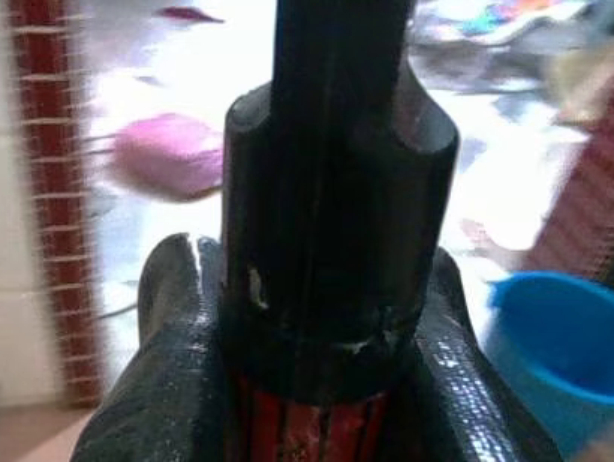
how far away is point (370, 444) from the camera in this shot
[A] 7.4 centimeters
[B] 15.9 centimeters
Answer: [A]
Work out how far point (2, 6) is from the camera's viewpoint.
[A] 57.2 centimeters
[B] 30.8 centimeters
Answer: [A]
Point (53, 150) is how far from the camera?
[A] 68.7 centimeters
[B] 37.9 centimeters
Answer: [A]
